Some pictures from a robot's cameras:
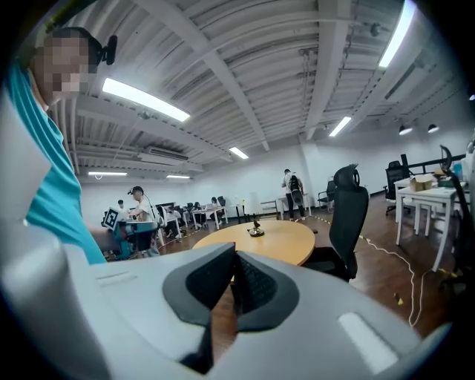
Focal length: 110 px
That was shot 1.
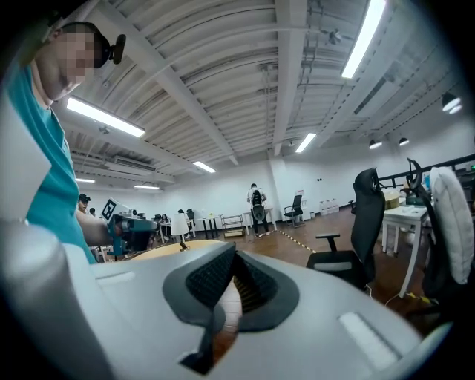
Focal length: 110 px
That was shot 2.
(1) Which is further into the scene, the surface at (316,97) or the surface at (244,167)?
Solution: The surface at (244,167)
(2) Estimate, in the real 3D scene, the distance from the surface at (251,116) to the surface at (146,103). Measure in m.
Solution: Around 2.33 meters
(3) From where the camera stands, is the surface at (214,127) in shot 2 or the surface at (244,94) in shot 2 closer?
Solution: The surface at (244,94) in shot 2
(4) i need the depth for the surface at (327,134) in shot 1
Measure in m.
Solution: Around 3.42 meters
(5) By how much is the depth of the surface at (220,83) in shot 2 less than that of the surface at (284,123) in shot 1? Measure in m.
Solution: 1.53 meters
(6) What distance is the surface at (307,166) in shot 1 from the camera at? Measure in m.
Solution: Around 3.64 meters
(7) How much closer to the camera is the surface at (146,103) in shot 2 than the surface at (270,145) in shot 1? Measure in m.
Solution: 2.70 meters
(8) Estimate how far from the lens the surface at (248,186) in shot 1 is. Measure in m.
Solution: Around 4.34 meters
